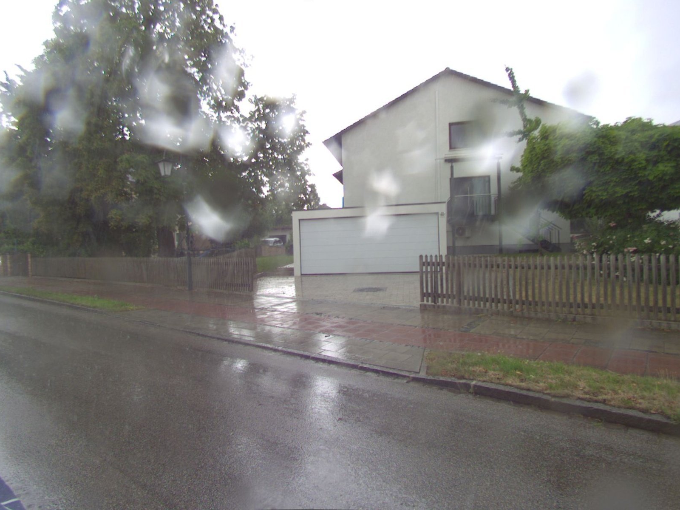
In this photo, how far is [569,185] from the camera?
35.1 feet

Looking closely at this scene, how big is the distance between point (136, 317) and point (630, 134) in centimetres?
1215

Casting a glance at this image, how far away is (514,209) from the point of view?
57.6 ft

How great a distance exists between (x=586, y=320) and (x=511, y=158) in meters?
16.0

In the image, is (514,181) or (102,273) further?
(514,181)

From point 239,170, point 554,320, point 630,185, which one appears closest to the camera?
point 554,320

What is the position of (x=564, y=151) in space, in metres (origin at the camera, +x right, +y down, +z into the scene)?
(5.33, -2.41, 10.50)

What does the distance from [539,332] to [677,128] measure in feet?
18.7

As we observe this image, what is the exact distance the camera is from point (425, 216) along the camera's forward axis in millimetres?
16507

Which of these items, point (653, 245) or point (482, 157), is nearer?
point (653, 245)

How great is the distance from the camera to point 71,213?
19710 mm

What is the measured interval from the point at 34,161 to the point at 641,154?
2495 centimetres

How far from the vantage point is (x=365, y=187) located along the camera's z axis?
22747mm

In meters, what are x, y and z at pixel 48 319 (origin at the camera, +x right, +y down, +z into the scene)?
(-6.87, 1.48, 9.54)

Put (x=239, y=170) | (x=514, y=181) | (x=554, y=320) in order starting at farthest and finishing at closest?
(x=514, y=181), (x=239, y=170), (x=554, y=320)

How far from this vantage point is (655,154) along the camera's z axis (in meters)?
9.56

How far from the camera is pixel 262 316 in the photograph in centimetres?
904

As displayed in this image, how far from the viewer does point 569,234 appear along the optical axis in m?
21.3

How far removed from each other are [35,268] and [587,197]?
26.5 m

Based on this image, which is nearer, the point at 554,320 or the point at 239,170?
the point at 554,320

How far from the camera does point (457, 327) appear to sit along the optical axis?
27.5 feet

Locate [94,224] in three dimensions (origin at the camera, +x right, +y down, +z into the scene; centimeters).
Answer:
(-1249, -151, 2078)

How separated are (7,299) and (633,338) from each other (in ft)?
57.6
